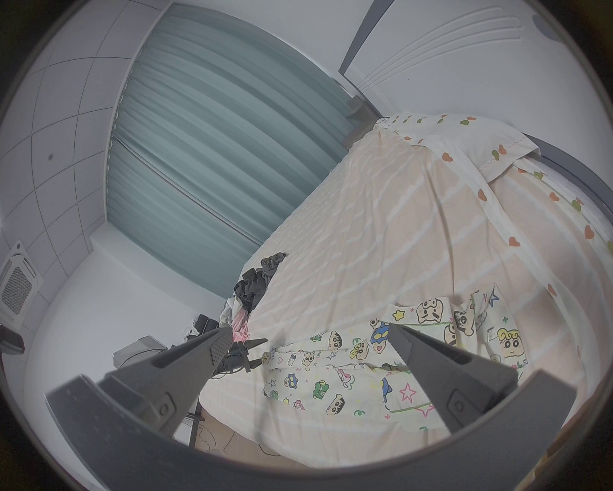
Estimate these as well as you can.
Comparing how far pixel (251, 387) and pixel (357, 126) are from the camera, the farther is pixel (357, 126).
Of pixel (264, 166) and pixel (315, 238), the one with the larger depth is pixel (264, 166).
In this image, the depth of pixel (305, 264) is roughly 697 millimetres.
